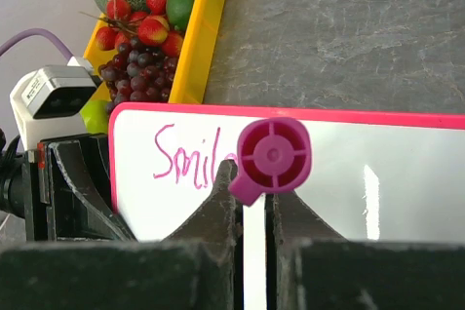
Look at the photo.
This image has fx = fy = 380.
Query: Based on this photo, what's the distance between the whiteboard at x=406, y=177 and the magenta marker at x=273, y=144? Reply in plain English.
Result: The whiteboard at x=406, y=177 and the magenta marker at x=273, y=144 are 94 millimeters apart.
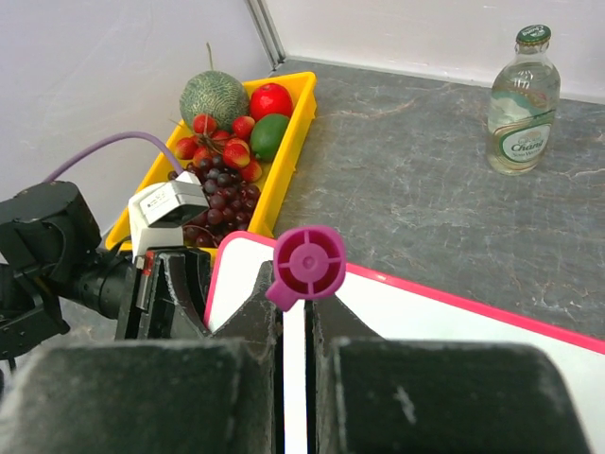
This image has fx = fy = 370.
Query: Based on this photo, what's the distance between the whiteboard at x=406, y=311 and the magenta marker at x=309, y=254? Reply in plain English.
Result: The whiteboard at x=406, y=311 and the magenta marker at x=309, y=254 are 161 millimeters apart.
